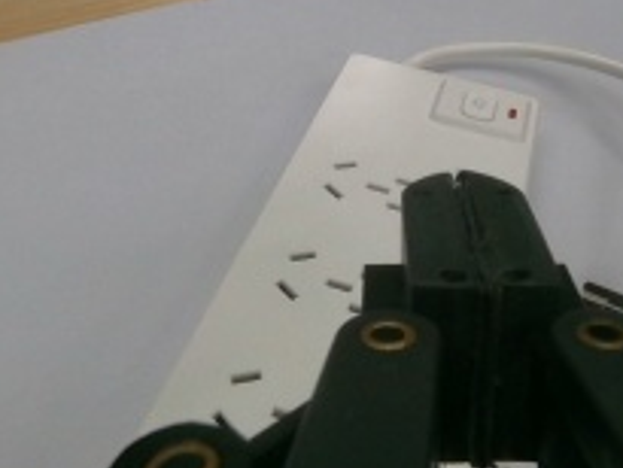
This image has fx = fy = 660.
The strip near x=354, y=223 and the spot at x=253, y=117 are 3.7 inches apart.
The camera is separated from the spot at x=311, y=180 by 9.1 inches.
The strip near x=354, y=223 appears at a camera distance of 8.6 inches.
